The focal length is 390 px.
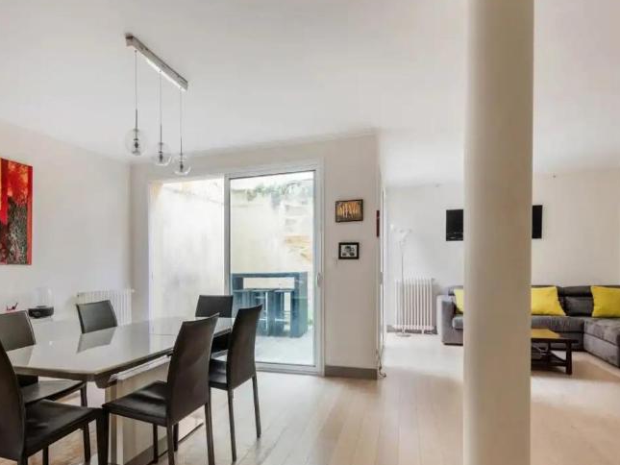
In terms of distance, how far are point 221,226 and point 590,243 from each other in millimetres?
5628

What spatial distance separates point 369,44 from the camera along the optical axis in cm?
267

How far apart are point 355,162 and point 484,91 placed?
8.13ft

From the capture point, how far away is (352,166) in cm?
435

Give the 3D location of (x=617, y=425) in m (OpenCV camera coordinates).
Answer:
(2.27, 1.45, 3.03)

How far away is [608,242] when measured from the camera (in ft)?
21.0

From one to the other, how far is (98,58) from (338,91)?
180 cm

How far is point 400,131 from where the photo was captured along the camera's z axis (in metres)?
4.39

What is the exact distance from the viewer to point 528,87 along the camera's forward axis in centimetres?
187

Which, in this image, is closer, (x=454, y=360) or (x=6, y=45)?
(x=6, y=45)

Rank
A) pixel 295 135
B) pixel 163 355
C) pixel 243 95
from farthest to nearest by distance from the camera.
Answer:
pixel 295 135 → pixel 243 95 → pixel 163 355

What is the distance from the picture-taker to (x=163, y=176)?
5.06m

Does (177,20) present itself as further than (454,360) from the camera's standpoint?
No

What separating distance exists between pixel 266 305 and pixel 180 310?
1596 millimetres

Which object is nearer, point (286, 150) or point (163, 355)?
point (163, 355)

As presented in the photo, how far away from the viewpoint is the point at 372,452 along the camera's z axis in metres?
2.45

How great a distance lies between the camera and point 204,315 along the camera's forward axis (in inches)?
136

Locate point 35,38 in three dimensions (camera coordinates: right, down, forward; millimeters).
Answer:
(-1697, -1180, 2344)

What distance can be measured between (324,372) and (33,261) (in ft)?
10.7

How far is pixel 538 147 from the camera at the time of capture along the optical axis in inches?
208

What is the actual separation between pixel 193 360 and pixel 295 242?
8.71ft

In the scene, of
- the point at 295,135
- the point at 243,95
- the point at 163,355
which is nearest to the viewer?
the point at 163,355

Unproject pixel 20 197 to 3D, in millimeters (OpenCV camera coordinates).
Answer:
(-2852, -342, 3588)
